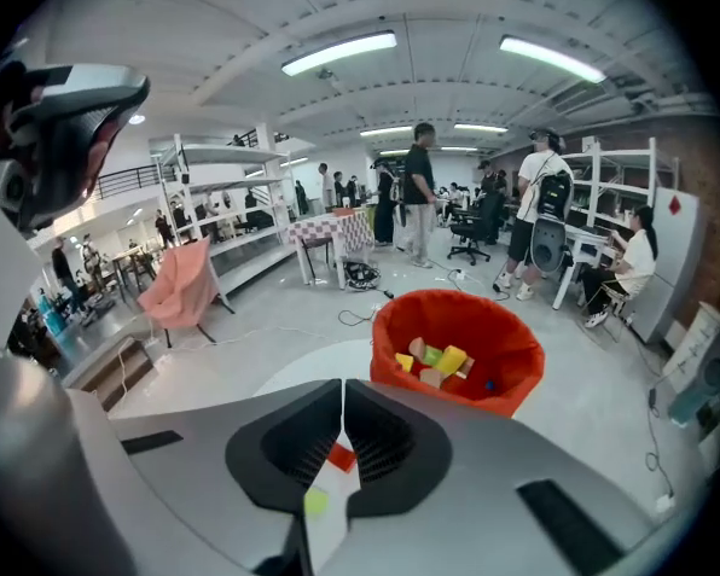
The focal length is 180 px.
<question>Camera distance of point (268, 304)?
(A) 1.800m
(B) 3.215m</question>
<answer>(A) 1.800m</answer>
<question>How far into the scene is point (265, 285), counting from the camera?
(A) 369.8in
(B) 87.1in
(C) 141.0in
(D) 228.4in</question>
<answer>(B) 87.1in</answer>
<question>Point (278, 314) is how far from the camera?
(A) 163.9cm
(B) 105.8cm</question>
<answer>(A) 163.9cm</answer>
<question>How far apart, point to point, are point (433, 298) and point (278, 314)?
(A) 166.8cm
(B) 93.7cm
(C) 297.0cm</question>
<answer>(A) 166.8cm</answer>
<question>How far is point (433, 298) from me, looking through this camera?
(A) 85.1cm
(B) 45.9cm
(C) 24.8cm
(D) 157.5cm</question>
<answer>(C) 24.8cm</answer>
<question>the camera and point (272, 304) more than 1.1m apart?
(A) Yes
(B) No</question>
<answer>(A) Yes</answer>
